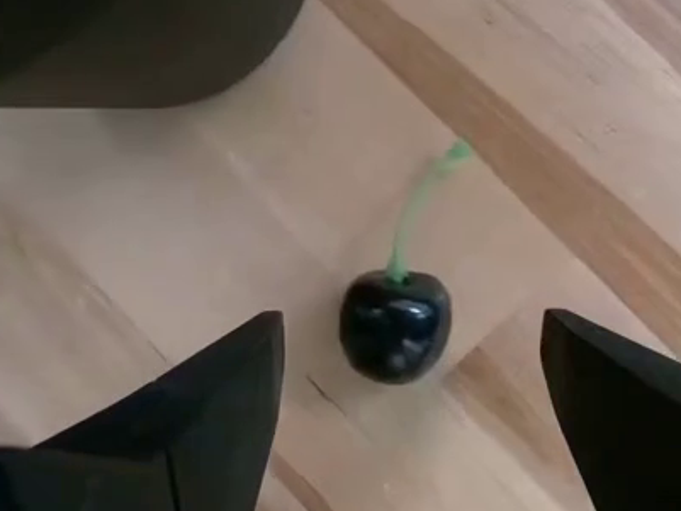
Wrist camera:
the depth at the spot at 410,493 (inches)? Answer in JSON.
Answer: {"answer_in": 5}
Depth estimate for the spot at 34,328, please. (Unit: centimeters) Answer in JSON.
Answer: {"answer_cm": 15}
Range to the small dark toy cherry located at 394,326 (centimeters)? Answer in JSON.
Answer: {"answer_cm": 11}
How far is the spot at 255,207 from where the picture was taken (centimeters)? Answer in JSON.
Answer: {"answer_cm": 14}
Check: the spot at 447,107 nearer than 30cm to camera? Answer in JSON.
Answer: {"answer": true}
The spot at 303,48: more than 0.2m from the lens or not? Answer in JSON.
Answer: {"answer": false}
